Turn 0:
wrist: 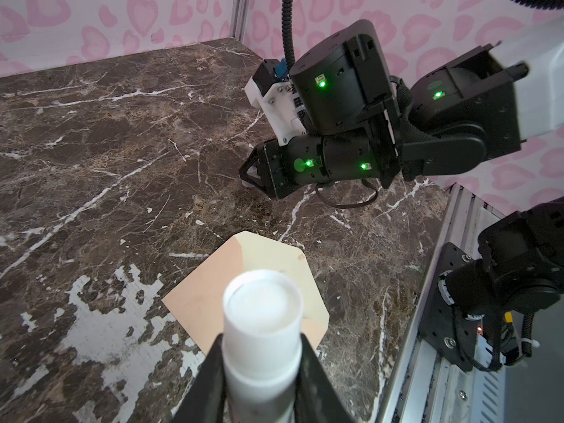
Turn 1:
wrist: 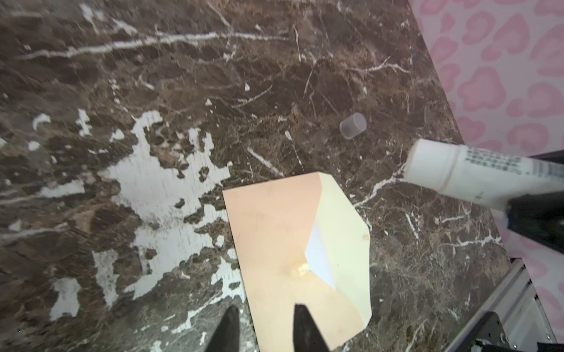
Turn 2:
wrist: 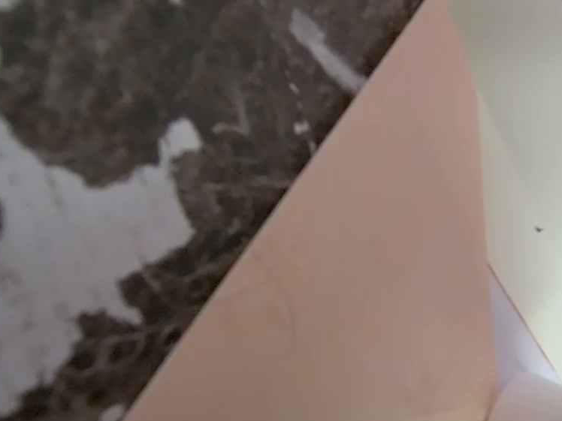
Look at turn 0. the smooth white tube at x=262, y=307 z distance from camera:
0.064 m
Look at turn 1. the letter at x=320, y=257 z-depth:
0.257 m
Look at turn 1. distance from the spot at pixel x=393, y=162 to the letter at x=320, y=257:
0.206 m
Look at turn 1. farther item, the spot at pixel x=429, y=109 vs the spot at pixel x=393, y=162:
the spot at pixel x=429, y=109
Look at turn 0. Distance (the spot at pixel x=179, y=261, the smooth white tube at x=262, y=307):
0.254 m
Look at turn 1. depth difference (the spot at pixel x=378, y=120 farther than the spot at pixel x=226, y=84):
0.138 m
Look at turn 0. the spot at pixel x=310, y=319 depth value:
0.298 m
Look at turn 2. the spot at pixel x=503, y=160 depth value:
0.113 m
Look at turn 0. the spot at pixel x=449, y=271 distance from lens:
0.402 m
